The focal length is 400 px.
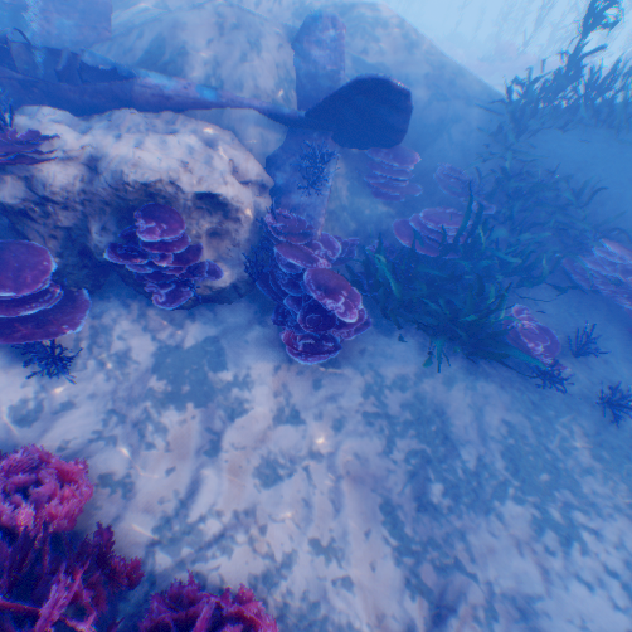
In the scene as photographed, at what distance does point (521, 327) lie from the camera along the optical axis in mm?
6906

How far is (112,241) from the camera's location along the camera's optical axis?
5.55 m

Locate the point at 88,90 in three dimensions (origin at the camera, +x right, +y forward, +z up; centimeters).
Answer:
(-408, 690, 405)

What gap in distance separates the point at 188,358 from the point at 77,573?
309 cm

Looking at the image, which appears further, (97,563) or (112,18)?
(112,18)

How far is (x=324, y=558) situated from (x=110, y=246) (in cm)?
486

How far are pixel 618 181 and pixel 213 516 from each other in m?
9.36

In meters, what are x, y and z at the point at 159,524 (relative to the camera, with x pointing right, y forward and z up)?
(-1.72, 4.29, -2.27)

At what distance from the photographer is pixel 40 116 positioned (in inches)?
250

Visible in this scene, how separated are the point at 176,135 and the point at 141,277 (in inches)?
94.0

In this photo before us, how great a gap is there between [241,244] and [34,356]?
11.4 feet

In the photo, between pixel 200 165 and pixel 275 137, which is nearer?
pixel 200 165

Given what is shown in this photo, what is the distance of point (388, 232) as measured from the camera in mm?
8417

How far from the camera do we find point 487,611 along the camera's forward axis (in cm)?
461

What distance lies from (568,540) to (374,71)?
9.87 m

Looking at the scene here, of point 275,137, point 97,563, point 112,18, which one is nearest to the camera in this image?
point 97,563

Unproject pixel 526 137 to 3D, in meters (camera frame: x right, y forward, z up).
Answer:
(4.54, 9.09, 3.88)

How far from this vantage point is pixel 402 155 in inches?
327

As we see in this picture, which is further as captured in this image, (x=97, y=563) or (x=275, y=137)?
(x=275, y=137)

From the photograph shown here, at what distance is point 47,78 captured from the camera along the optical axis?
723 cm

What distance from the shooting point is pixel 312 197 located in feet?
24.4

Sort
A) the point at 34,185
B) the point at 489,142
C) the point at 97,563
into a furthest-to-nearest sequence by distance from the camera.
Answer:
the point at 489,142
the point at 34,185
the point at 97,563

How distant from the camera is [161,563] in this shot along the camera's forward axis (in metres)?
3.99
